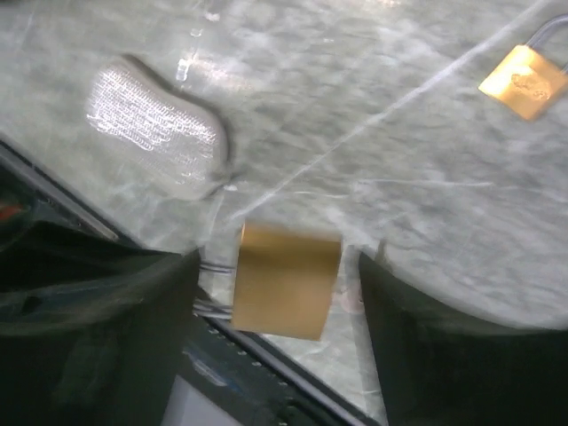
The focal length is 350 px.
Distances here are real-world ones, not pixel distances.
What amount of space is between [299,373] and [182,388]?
189 millimetres

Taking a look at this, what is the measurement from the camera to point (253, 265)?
6.13 inches

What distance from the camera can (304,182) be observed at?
0.978 ft

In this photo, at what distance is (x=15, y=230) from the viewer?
0.540ft

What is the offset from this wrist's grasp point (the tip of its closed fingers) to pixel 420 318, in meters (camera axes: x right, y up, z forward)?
(0.035, -0.006, -0.069)

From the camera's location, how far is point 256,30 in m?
0.267

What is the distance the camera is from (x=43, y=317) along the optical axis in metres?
0.075

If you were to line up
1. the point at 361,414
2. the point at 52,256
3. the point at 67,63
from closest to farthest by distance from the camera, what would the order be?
the point at 52,256, the point at 67,63, the point at 361,414

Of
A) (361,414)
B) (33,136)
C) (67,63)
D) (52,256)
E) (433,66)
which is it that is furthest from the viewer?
(33,136)

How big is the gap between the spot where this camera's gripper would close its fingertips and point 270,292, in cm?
2.2

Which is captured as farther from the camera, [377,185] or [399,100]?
[377,185]

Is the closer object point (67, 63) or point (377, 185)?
point (377, 185)

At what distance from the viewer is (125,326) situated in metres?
0.085

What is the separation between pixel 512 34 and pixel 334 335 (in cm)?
28.4

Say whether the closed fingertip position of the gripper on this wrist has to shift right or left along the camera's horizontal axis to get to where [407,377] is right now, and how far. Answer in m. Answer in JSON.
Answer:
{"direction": "right", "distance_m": 0.035}

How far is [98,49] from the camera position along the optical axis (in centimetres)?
32.5

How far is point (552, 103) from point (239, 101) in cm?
22.2

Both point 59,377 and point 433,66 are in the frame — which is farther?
point 433,66

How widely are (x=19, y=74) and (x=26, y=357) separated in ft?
1.451

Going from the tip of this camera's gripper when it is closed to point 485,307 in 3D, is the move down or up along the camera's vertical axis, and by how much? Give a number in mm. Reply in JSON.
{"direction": "down", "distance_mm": 60}

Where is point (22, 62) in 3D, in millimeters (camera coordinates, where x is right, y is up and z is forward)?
(-284, 157, 366)

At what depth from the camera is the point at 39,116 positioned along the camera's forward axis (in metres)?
0.387

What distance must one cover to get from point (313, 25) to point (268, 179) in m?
0.127

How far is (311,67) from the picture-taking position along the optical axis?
0.859 ft

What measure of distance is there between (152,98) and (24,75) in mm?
185

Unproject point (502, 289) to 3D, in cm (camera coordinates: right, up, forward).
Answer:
(16.6, -6.1, 27.0)

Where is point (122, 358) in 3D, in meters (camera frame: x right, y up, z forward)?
(-0.041, -0.036, 0.084)
